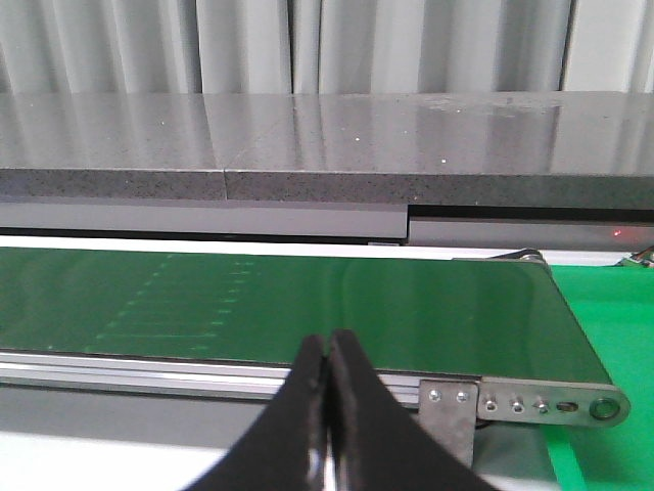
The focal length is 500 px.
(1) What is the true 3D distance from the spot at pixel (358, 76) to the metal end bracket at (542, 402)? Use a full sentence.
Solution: The distance from the spot at pixel (358, 76) to the metal end bracket at (542, 402) is 40.3 in.
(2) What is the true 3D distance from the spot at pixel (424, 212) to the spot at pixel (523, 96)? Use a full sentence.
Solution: The distance from the spot at pixel (424, 212) to the spot at pixel (523, 96) is 25.6 in.
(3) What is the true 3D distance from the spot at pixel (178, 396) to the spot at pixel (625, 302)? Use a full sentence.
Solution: The distance from the spot at pixel (178, 396) to the spot at pixel (625, 302) is 16.4 in.
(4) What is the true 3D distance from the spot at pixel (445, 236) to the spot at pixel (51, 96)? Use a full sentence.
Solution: The distance from the spot at pixel (445, 236) to the spot at pixel (51, 96) is 43.6 in.
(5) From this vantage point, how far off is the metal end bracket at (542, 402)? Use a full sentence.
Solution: Along the camera's viewing axis, the metal end bracket at (542, 402) is 11.3 in out.
